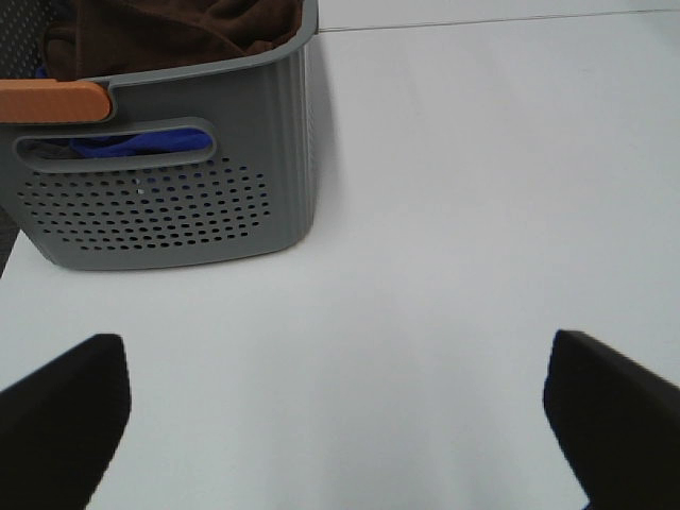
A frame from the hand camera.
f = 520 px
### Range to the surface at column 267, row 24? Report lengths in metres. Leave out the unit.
0.516

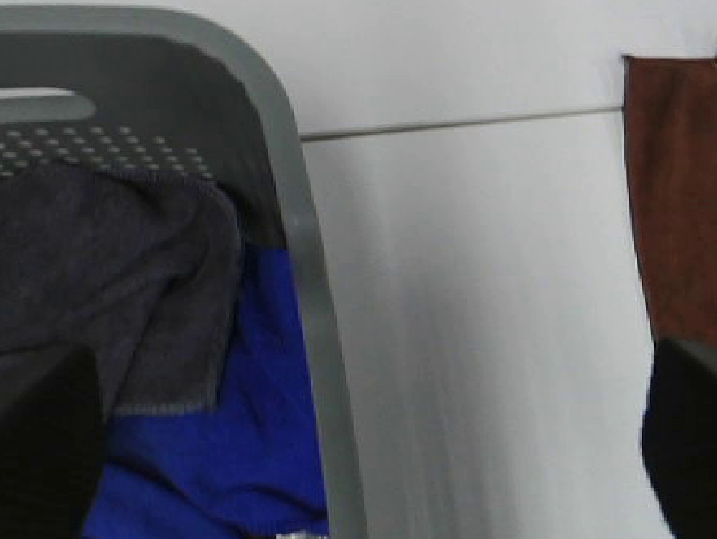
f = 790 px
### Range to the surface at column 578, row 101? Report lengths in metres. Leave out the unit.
0.419

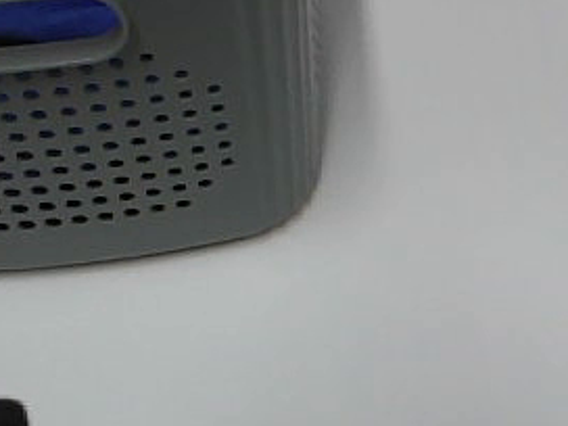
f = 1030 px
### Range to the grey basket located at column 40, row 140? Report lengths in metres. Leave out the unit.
0.385

